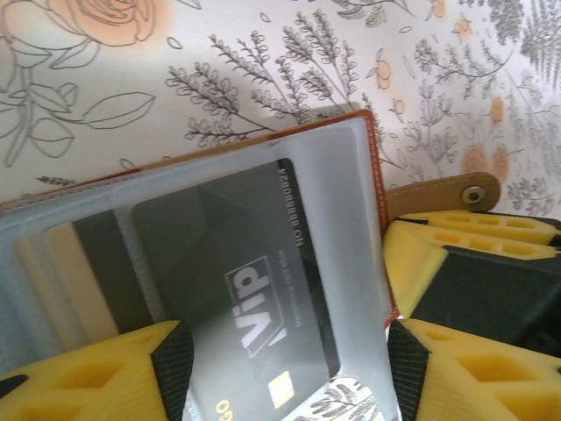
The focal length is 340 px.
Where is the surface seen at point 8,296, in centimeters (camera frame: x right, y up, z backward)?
(-6.1, -1.9, -7.5)

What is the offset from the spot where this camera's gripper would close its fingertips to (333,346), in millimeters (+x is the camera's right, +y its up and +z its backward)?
(18, -19, -40)

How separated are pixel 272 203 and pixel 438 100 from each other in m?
0.139

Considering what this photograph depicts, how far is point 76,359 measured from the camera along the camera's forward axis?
0.070 metres

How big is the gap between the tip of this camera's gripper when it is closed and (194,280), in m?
0.031

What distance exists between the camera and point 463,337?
77mm

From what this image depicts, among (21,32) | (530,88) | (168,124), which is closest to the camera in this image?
(21,32)

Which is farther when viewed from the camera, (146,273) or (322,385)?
(322,385)

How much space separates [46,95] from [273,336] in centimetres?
9.5

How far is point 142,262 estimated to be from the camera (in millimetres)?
88

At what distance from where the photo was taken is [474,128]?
22.1cm

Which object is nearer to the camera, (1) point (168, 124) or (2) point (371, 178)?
(1) point (168, 124)

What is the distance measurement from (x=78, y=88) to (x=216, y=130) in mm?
41

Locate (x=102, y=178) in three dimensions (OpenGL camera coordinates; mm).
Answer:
(-50, 9, -94)

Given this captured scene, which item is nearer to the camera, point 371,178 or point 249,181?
point 249,181

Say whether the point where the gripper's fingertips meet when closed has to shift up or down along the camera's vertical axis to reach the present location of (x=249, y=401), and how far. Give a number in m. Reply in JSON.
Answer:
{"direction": "down", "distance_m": 0.027}

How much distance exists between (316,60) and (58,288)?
11.9 centimetres

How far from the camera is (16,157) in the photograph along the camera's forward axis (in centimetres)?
8.3

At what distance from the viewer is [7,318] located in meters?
0.075

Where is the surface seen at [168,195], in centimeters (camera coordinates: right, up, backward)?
(-3.0, 0.4, -9.1)

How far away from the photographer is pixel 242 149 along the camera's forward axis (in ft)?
0.375

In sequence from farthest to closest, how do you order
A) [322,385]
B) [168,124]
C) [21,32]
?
[322,385] → [168,124] → [21,32]

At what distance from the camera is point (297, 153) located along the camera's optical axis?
0.121m

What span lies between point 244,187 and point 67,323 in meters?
0.057

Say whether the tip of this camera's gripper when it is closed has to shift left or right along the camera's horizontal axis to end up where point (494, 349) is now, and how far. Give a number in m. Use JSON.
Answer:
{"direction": "right", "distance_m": 0.043}

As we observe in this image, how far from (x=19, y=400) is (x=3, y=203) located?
0.047m

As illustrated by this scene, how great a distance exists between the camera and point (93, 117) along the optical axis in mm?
92
